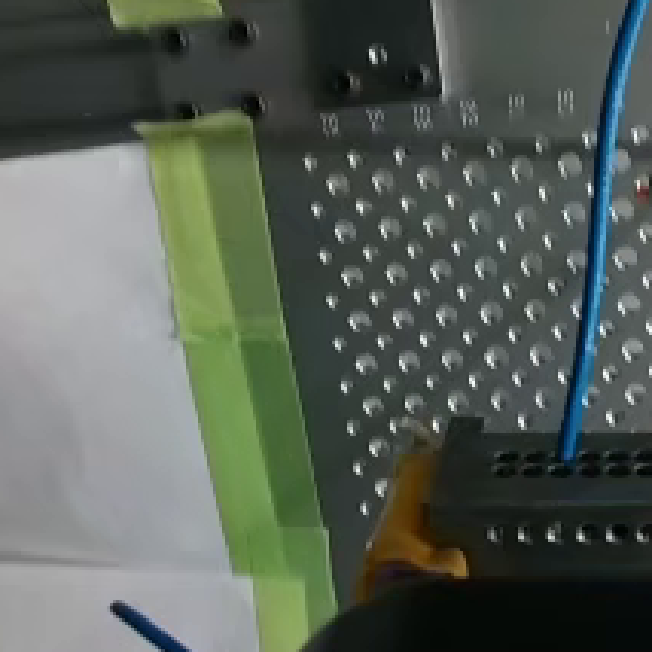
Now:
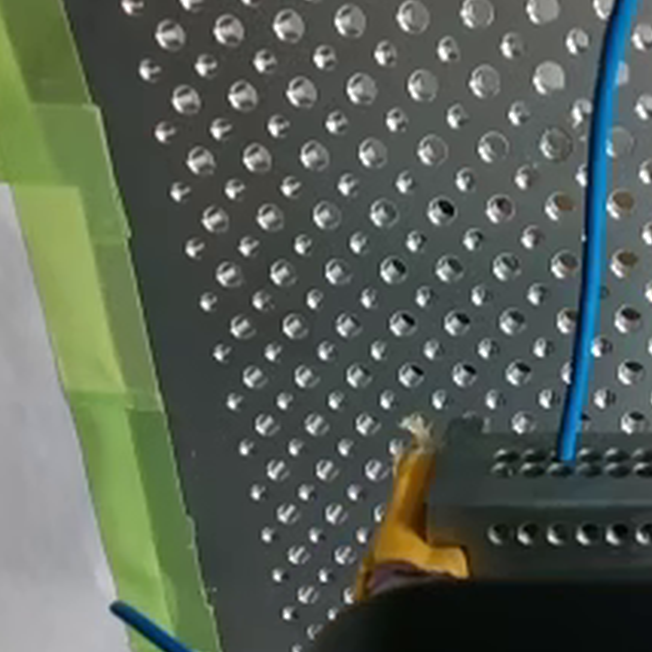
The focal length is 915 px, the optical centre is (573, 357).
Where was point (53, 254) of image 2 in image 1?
[277, 626]
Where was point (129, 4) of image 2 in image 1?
[359, 470]
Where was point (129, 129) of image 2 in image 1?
[347, 546]
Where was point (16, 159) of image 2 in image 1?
[261, 563]
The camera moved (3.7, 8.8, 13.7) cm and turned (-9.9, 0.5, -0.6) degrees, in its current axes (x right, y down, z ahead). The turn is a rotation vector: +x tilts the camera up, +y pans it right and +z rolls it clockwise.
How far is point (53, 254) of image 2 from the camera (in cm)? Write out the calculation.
Match in image 1: (277, 626)
Lens distortion: small
Corrected for the turn = (277, 626) rotated by (9.9, -0.5, 0.6) degrees = (277, 458)
Disparity in x = 277 − 53 = 224 px
Pixels from centre = 277 − 573 = -296 px
Depth = (focal length × move right − pixels from centre × move ahead) ÷ disparity = (915 × 3.7 − (-296) × 13.7) ÷ 224 = (3385.5 − (-4055.2)) ÷ 224 = 7440.7 ÷ 224 = 33.2 cm
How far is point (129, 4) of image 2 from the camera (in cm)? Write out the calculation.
Match in image 1: (359, 470)
Lens distortion: small
Corrected for the turn = (359, 470) rotated by (9.9, -0.5, 0.6) degrees = (352, 309)
Disparity in y = 309 − 4 = 305 px
Pixels from centre = 309 − 357 = -48 px
Depth = (focal length × move down − pixels from centre × move ahead) ÷ disparity = (915 × 8.8 − (-48) × 13.7) ÷ 305 = (8052 − (-657.6)) ÷ 305 = 8709.6 ÷ 305 = 28.6 cm
